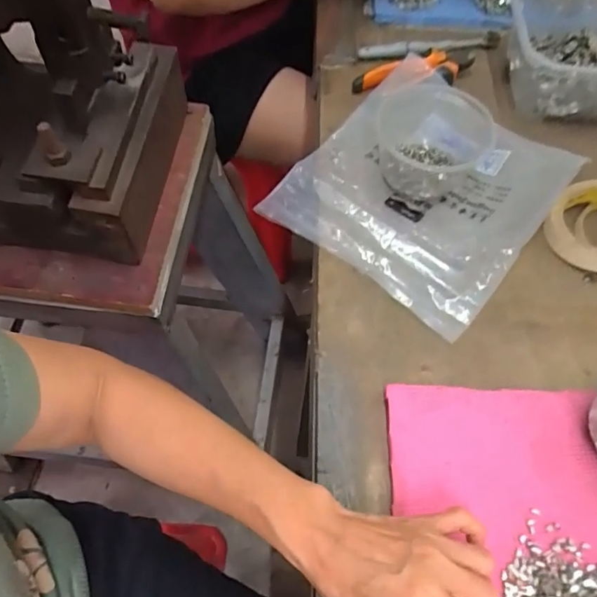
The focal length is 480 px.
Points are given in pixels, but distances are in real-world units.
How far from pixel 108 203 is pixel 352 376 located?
10.66 inches

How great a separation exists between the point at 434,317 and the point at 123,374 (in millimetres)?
276

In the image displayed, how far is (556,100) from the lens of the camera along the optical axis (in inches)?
23.13

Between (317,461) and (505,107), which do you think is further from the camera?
(505,107)

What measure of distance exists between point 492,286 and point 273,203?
22.9cm

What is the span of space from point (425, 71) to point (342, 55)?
0.331 ft

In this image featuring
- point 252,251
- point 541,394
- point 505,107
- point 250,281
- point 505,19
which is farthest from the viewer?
point 250,281

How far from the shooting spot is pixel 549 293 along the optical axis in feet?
1.526

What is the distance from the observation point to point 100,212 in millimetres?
455

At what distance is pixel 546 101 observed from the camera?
59.6 cm

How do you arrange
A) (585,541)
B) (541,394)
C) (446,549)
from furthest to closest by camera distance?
(541,394)
(585,541)
(446,549)

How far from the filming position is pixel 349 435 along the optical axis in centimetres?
39.0

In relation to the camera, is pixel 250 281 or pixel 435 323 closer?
pixel 435 323

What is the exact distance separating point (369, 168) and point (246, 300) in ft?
1.802

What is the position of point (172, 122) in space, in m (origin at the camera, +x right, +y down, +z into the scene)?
(-0.141, -0.189, 0.569)

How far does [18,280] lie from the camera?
498 millimetres

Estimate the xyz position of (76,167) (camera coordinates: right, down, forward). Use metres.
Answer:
(-0.199, -0.112, 0.449)

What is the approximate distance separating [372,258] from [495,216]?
5.36 inches

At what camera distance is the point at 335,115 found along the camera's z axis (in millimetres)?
611

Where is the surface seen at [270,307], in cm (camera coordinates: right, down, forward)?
(-6.2, 2.7, 103.8)

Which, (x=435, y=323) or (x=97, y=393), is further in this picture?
(x=435, y=323)

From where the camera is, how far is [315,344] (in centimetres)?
43.5

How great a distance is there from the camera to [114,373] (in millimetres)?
358
